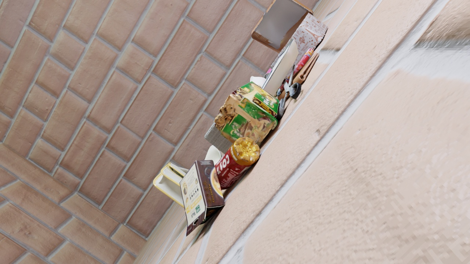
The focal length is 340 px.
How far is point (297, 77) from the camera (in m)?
0.818
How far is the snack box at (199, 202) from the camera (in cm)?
70.8
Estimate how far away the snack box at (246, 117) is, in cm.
73.6
